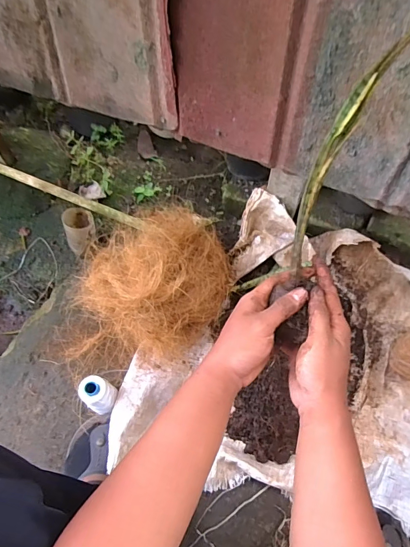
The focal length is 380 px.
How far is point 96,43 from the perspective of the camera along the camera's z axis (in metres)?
0.676

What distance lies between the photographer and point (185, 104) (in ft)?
2.228

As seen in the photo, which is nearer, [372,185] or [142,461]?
[142,461]

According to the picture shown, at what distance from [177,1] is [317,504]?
0.634 m

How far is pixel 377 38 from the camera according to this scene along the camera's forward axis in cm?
50.6

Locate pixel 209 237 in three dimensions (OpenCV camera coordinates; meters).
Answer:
(0.009, -0.061, 0.758)

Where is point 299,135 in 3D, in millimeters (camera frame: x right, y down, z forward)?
(148, -206, 626)

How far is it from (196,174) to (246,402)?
0.592 m

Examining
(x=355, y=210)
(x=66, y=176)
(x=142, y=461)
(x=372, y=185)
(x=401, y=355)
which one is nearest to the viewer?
(x=142, y=461)

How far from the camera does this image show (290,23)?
1.707 ft

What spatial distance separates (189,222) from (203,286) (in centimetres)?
12.9

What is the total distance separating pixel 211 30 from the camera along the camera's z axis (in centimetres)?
58.4

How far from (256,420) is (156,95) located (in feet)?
1.952

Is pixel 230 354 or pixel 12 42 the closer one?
pixel 230 354

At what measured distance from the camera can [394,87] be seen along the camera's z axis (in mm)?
533

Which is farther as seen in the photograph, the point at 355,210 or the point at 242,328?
the point at 355,210

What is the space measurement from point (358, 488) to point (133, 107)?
69.6 cm

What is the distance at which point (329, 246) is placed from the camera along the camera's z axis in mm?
844

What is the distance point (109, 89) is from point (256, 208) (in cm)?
35.3

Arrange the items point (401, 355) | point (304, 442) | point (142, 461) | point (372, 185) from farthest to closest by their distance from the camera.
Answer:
point (401, 355), point (372, 185), point (304, 442), point (142, 461)

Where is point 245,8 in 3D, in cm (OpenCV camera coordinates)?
(5.3, -33.2, 54.9)

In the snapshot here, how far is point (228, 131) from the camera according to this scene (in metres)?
0.691

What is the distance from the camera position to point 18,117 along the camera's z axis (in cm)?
103.8
